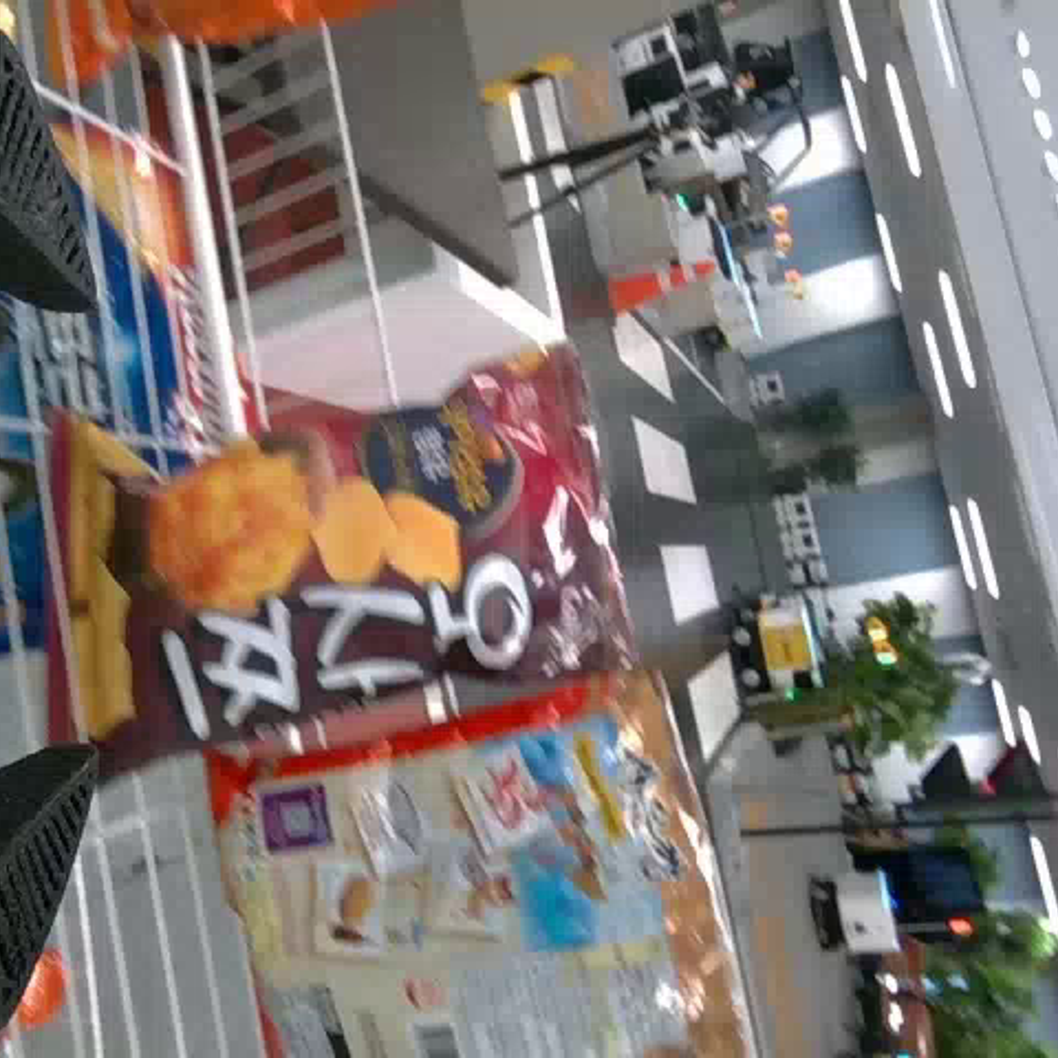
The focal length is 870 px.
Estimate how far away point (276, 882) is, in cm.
36.8
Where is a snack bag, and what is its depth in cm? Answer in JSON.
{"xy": [351, 556], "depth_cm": 34.2}
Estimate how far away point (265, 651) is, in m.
0.341
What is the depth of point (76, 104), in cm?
43.0
